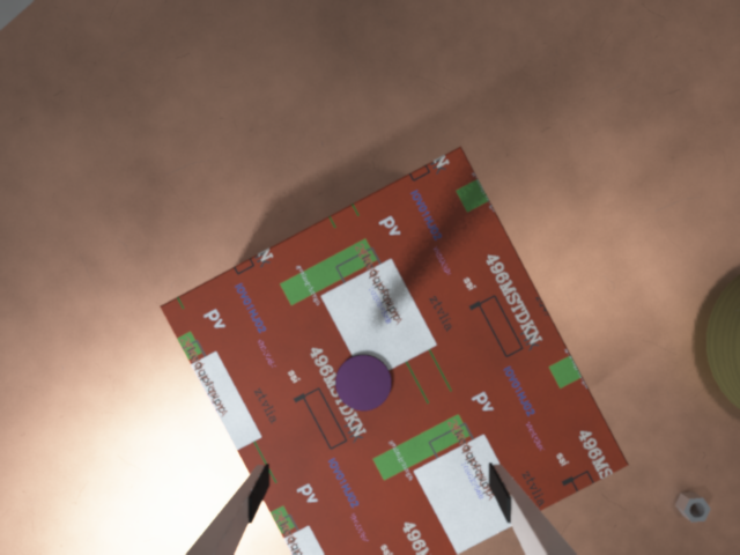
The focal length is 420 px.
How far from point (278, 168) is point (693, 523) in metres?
0.308

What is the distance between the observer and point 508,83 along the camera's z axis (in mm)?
237

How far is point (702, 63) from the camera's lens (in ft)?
0.774

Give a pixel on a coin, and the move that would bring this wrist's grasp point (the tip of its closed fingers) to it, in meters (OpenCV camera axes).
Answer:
(363, 382), offset (-0.005, -0.015, 0.047)

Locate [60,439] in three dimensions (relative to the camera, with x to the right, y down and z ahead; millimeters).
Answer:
(-176, 93, 241)

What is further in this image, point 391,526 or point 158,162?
point 158,162

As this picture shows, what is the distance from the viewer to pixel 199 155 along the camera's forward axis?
0.239 m

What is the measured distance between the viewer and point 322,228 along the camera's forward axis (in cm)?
17.2

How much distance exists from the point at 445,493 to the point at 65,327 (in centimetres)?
22.3

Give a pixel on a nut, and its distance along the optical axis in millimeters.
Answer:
(698, 508), 236 millimeters

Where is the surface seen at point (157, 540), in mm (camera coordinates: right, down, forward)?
(-121, 150, 241)

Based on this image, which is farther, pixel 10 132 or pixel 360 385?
pixel 10 132

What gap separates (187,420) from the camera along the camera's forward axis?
0.789 ft

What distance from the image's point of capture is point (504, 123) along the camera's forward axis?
23.7 cm

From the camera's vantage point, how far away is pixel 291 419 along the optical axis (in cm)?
17.3

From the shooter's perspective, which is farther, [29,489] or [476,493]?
[29,489]

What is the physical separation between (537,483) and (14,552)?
0.950 ft

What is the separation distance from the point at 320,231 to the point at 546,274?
13.7 centimetres

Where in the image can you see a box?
(442,355)

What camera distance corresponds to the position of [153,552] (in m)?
0.241
